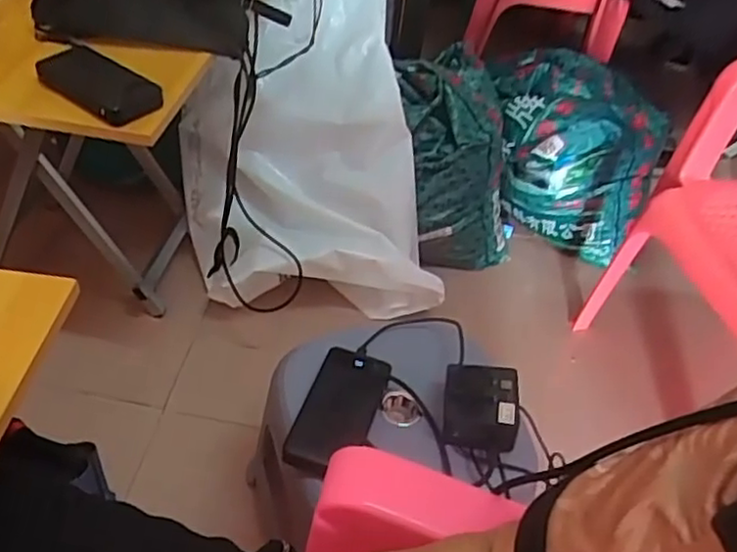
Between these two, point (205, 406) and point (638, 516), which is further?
point (205, 406)

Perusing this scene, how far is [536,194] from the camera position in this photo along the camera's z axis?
4.177 ft

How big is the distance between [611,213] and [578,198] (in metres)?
0.07

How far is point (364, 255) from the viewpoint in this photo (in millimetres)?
1101

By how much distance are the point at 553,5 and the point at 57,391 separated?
1165 mm

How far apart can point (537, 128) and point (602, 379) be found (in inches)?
18.06

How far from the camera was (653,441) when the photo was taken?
33.0cm

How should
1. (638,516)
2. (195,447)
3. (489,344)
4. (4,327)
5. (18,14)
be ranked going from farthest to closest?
(489,344) > (195,447) > (18,14) > (4,327) > (638,516)

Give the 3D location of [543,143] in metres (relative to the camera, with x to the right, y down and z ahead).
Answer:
(0.280, -0.212, 1.207)

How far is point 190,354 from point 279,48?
0.52 metres

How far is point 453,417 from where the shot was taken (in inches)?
27.05

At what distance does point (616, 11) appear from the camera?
1388 mm

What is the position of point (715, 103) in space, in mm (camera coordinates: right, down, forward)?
(418, -206, 937)

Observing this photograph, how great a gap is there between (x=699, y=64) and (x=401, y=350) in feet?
3.78

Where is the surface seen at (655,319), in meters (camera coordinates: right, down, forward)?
(0.493, 0.085, 1.276)

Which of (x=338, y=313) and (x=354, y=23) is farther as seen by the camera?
(x=338, y=313)

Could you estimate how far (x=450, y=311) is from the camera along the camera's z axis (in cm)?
127.3

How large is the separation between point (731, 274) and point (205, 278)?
2.642 feet

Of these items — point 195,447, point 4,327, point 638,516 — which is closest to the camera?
point 638,516

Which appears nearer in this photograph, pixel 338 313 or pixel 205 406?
pixel 205 406

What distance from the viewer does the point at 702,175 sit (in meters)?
1.01

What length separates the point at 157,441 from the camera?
99.3 centimetres

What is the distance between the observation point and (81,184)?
1214 mm
